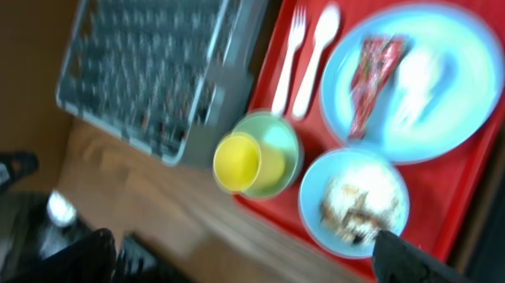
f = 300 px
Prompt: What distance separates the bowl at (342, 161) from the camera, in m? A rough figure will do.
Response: 0.37

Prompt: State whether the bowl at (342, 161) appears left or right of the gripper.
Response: right

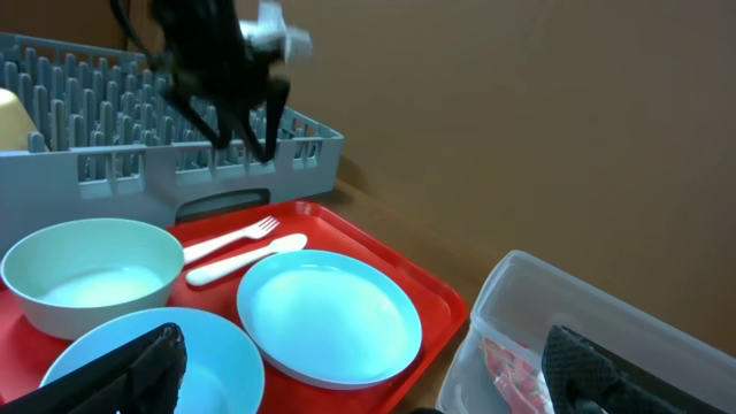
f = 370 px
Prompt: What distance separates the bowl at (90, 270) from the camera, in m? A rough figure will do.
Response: 0.33

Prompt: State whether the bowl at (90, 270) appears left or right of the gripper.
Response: left

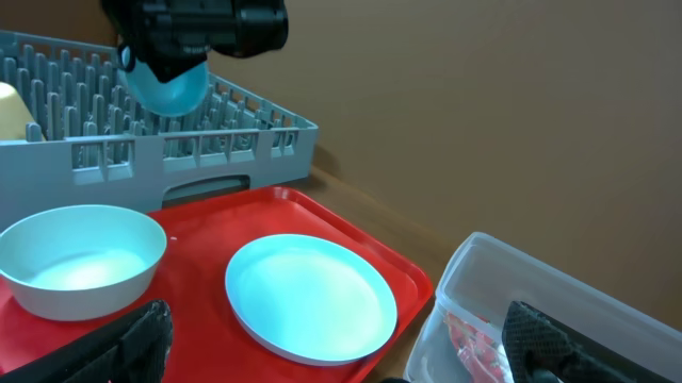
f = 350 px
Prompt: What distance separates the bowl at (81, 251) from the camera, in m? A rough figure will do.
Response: 0.33

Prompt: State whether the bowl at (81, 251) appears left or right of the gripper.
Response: left

